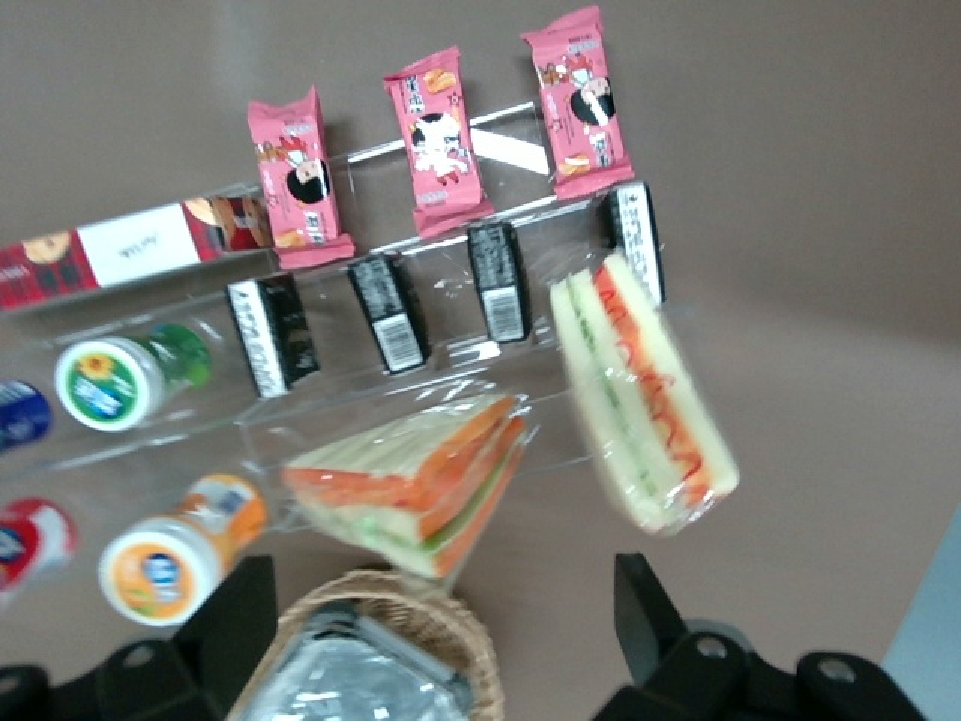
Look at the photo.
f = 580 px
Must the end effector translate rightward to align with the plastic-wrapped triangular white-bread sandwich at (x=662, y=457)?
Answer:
Yes
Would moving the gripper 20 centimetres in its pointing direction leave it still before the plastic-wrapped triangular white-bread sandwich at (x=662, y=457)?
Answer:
No
